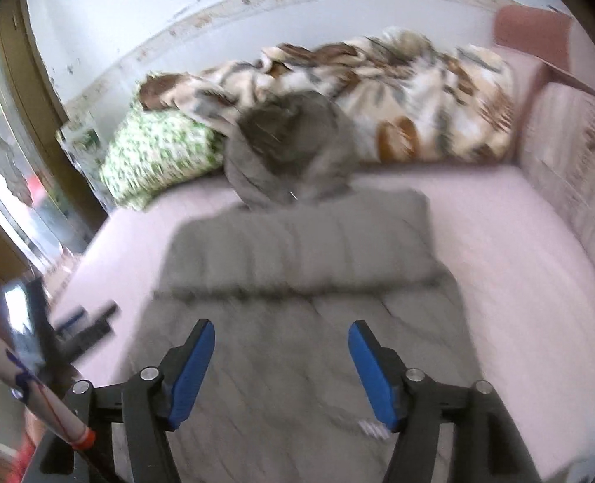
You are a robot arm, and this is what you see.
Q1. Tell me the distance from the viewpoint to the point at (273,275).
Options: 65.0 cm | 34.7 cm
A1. 34.7 cm

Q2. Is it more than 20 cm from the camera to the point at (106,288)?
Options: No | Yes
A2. Yes

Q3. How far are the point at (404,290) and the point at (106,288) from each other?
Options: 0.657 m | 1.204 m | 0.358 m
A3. 0.657 m

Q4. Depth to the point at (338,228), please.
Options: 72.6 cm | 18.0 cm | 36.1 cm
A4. 36.1 cm

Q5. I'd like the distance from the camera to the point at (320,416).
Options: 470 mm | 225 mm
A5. 225 mm

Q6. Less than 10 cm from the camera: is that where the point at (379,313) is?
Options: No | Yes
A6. No

